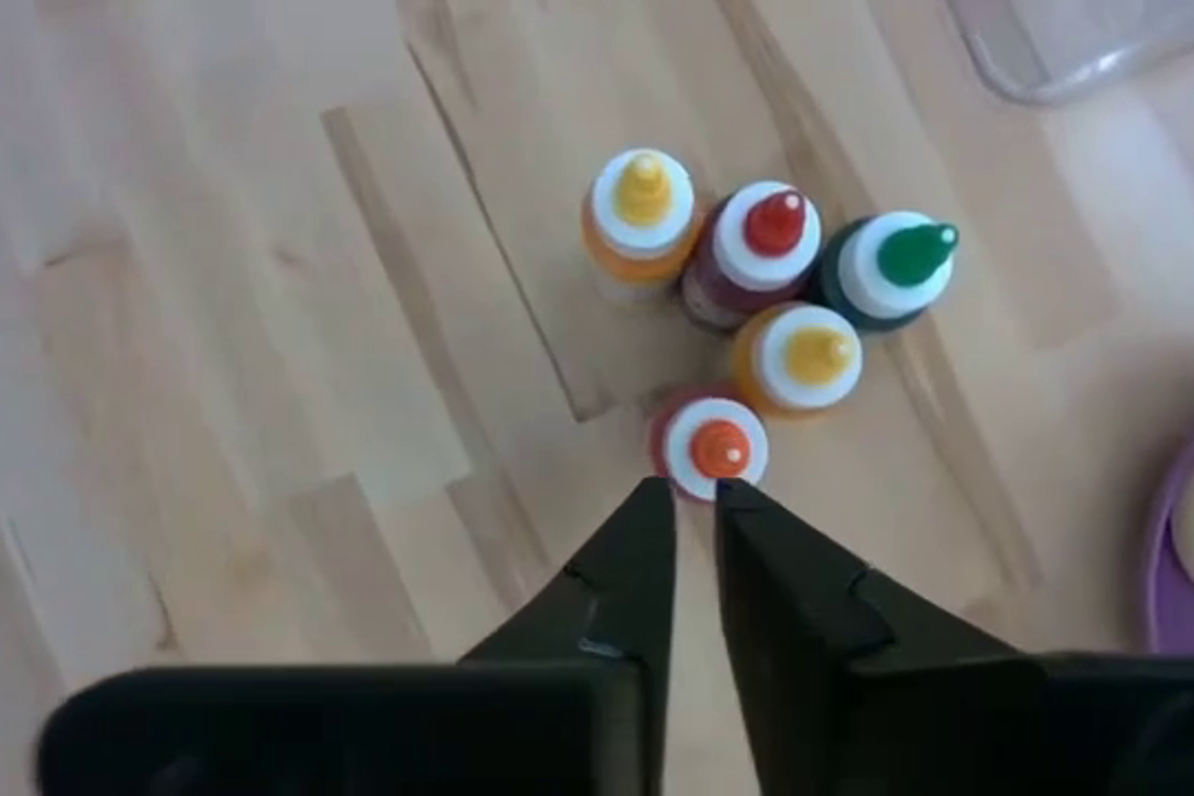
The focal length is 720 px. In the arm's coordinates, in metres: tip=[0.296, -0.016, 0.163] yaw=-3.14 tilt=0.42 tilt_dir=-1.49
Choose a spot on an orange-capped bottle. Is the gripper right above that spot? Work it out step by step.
Orange-capped bottle: pixel (717, 449)
Spot straight below the gripper: (679, 469)
Gap right in the image ≈ 0.007 m
Gap up in the image ≈ 0.009 m
Image right, in the arm's axes = (cos(yaw), sin(yaw)) = (cos(-3.14), sin(-3.14)) = (-1.000, -0.002)
Image up, in the arm's axes = (-sin(yaw), cos(yaw)) = (0.002, -1.000)
Move = gap right · image right + gap up · image up = 0.007 · (-1.000, -0.002) + 0.009 · (0.002, -1.000) = (-0.007, -0.009) m
Target = tip + move = (0.296, -0.016) + (-0.007, -0.009) = (0.289, -0.025) m
Distance to move = √((-0.007)² + (-0.009)²) = 0.011 m
Lined up (within 0.02 m)? 0.011 < 0.02, so yes
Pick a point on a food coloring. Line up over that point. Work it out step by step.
Food coloring: pixel (763, 288)
Spot straight below the gripper: (679, 469)
Gap right in the image ≈ 0.020 m
Gap up in the image ≈ 0.053 m
Image right, in the arm's axes = (cos(yaw), sin(yaw)) = (cos(-3.14), sin(-3.14)) = (-1.000, -0.002)
Image up, in the arm's axes = (-sin(yaw), cos(yaw)) = (0.002, -1.000)
Move = gap right · image right + gap up · image up = 0.020 · (-1.000, -0.002) + 0.053 · (0.002, -1.000) = (-0.020, -0.053) m
Target = tip + move = (0.296, -0.016) + (-0.020, -0.053) = (0.276, -0.069) m
Distance to move = √((-0.020)² + (-0.053)²) = 0.057 m
Already lined up (within 0.02 m)? 0.057 ≥ 0.02, so no
